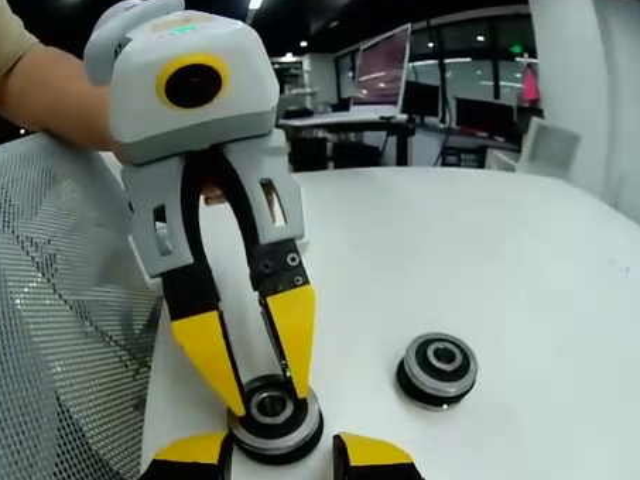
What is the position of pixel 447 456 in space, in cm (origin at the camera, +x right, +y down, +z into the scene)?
(6.3, 9.5, 10.2)

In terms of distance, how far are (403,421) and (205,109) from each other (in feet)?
0.553

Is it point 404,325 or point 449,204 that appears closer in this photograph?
point 404,325

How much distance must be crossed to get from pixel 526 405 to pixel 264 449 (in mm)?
144

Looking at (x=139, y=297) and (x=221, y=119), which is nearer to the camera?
(x=221, y=119)

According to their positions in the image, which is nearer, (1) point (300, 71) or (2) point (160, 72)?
(2) point (160, 72)

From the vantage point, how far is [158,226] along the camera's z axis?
0.124 metres

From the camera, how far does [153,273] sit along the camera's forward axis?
0.110 meters

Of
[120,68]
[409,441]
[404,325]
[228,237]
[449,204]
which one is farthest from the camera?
[449,204]

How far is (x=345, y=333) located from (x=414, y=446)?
8.5cm

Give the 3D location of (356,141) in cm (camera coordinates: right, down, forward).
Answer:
(35.9, -93.3, 272.1)

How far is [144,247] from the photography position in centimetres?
11.3

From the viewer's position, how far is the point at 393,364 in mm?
157

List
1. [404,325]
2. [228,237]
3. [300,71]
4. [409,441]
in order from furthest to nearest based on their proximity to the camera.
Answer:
[300,71] → [228,237] → [404,325] → [409,441]

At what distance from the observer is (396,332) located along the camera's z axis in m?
0.181

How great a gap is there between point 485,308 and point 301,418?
167mm

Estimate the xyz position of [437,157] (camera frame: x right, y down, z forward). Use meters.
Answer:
(0.798, -0.577, 1.879)

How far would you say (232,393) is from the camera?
10.3 cm

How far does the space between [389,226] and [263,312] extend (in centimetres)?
23.9

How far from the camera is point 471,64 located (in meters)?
2.838

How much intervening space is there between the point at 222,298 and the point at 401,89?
1.952 ft

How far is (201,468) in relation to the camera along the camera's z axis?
0.209ft

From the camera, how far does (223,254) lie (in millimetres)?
281
